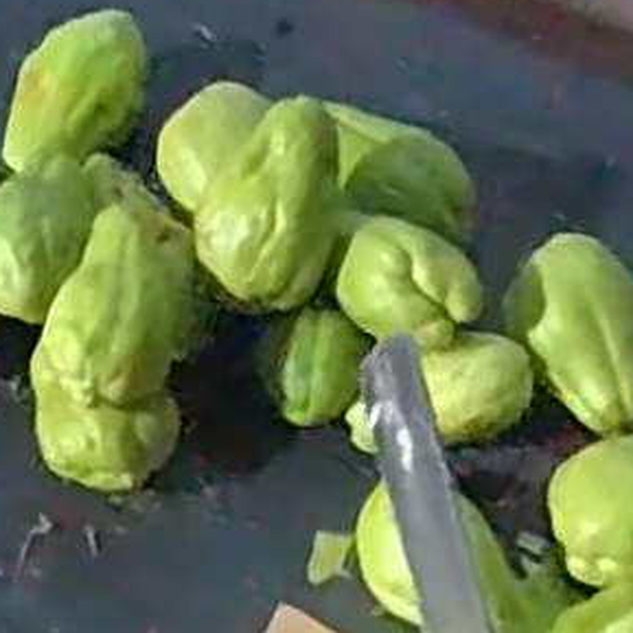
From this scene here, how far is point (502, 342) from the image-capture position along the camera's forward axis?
0.76 meters

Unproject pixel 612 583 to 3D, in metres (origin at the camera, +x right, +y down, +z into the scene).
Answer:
(0.154, 0.139, 0.697)

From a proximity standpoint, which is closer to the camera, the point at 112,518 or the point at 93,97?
the point at 112,518

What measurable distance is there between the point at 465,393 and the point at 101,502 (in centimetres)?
21.3

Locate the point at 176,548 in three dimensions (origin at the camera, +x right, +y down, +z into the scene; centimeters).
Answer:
(-7.6, 12.6, 72.2)

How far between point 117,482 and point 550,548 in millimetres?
240

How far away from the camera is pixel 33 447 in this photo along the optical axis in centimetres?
74.6

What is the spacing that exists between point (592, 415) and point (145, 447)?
24.9cm

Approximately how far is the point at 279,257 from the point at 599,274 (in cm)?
18.6

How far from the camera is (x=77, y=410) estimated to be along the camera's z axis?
27.61 inches

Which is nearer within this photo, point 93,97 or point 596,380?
point 596,380

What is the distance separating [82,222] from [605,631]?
35.8cm

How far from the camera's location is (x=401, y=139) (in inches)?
32.94

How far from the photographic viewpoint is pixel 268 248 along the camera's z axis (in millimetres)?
725

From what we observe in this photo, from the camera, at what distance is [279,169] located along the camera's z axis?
0.73m

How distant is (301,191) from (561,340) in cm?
17.0

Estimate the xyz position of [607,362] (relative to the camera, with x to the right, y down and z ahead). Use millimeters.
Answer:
(163, 26, 756)

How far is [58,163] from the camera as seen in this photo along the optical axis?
0.78 m

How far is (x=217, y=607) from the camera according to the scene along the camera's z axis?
694mm

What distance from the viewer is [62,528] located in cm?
73.2
